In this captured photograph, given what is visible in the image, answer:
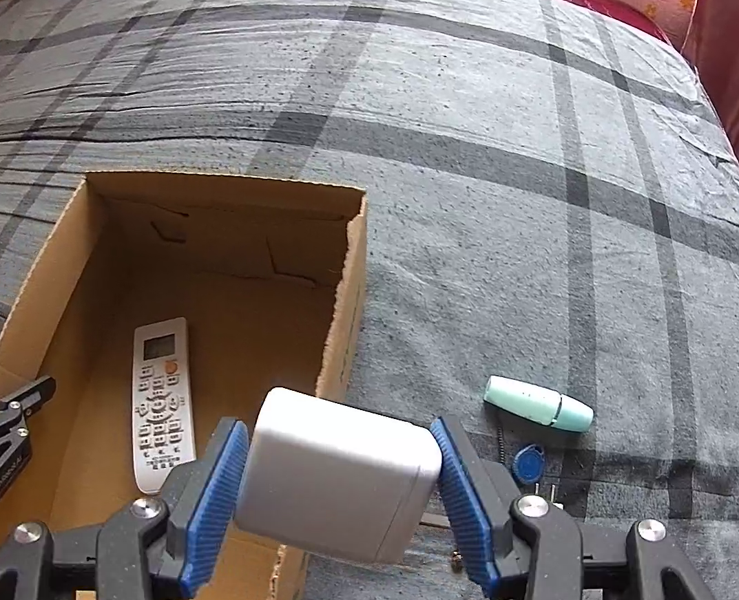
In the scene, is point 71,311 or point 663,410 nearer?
point 71,311

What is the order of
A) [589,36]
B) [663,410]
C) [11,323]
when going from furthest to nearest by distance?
[589,36] > [663,410] > [11,323]

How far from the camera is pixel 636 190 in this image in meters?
0.414

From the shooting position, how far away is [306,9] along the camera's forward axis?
1.825 feet

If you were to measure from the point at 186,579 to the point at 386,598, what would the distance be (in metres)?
0.234

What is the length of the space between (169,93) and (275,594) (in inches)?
22.04

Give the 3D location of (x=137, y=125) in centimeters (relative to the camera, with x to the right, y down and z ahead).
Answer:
(-28.4, -22.1, 43.8)

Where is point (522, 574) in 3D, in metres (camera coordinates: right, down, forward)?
(0.028, 0.049, 0.061)

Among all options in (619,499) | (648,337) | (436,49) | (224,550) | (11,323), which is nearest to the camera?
(11,323)

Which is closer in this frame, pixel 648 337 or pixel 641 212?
pixel 648 337

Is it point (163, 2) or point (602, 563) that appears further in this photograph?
point (163, 2)

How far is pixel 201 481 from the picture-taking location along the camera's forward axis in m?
0.079

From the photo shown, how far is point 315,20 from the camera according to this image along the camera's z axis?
0.539 meters

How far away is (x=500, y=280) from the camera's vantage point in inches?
13.74

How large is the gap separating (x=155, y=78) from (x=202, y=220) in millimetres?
372

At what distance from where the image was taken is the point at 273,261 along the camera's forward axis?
316mm

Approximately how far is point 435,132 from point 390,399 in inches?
11.47

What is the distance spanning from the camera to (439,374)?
1.007 ft

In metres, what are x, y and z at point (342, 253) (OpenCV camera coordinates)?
(-0.018, -0.032, 0.292)

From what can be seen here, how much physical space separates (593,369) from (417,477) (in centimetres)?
27.6

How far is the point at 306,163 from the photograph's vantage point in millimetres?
399

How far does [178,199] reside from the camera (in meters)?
0.268

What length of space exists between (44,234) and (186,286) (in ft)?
0.682
